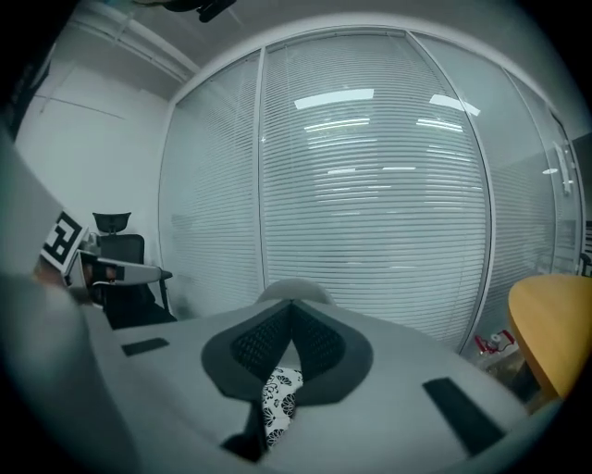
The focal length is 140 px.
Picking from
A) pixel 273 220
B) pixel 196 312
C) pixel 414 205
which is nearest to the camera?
pixel 414 205

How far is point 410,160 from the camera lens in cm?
40.5

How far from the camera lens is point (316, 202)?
0.537 metres

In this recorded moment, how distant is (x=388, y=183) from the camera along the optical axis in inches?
17.45

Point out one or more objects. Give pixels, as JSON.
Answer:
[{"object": "cushion", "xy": [276, 401]}]

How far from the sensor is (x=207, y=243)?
748 mm

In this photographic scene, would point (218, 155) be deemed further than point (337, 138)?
Yes

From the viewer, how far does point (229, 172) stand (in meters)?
0.662

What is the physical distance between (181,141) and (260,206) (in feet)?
3.359

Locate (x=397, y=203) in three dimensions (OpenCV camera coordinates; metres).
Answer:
(0.368, -0.118, 0.440)

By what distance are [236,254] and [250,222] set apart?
186 mm

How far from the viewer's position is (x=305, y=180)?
0.543 meters

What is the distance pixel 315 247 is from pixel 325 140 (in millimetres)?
443

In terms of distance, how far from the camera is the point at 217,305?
0.768 m

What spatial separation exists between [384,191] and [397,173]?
3.46 inches

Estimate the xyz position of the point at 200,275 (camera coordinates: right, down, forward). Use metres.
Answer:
(-0.635, 0.265, 0.798)

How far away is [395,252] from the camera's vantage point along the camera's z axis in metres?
0.454

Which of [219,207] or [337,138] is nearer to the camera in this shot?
[337,138]
